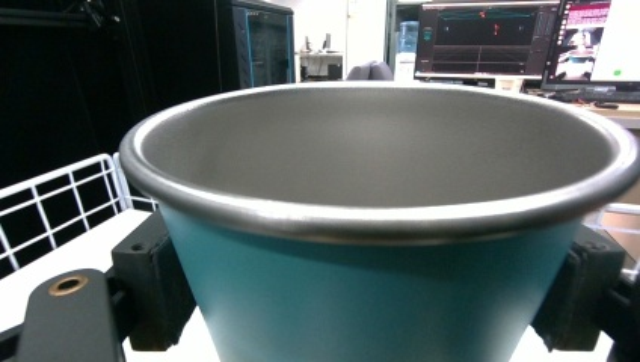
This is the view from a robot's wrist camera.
**Question:** How far away does pixel column 121, row 77 sit from the point where this was shot?
**Answer:** Approximately 4.0 feet.

**Question:** distance camera pixel column 32, row 219
**Answer:** Approximately 3.6 feet.

**Question:** camera to pixel column 355, row 20 distance pls
**Answer:** Approximately 14.2 feet.

**Question:** Measure how much further back pixel column 547, row 32 is relative to pixel column 168, row 24.
**Answer:** Approximately 1.0 feet.

**Question:** By what amount is pixel column 574, row 42 deeper than pixel column 577, row 343?
**Answer:** Approximately 4.5 feet.

